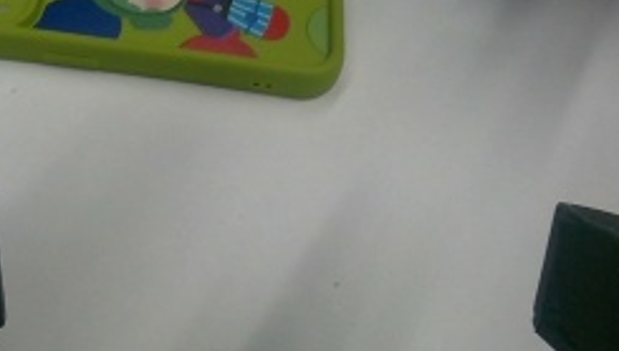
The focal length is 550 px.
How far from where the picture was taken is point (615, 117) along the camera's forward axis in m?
0.231

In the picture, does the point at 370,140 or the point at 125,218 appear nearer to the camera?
the point at 125,218

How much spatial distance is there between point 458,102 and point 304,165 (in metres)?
0.069

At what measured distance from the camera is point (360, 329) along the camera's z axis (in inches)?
6.45

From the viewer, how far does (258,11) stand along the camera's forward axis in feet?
0.674

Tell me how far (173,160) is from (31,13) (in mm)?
74

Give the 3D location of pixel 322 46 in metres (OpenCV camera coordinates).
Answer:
(0.004, -0.047, 0.204)

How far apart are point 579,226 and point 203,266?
0.105 meters

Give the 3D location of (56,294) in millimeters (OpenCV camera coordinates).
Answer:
(-72, 34, 147)

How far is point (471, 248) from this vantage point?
0.612 ft

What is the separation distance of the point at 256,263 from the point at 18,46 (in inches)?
4.37

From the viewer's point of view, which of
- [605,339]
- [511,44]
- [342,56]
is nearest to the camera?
[605,339]

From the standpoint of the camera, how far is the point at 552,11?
257 mm

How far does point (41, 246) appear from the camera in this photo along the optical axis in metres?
0.152

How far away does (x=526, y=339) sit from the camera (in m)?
0.175

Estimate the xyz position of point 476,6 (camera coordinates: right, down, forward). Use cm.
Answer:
(6.9, -7.2, 24.9)

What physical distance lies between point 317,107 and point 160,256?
80mm

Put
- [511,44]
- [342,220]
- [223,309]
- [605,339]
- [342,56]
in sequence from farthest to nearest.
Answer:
[511,44] > [342,56] > [342,220] > [223,309] > [605,339]

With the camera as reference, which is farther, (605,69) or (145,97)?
(605,69)

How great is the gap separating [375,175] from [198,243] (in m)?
0.065

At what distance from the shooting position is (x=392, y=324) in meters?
0.167

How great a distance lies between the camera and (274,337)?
15.6 cm

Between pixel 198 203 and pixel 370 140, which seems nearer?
pixel 198 203
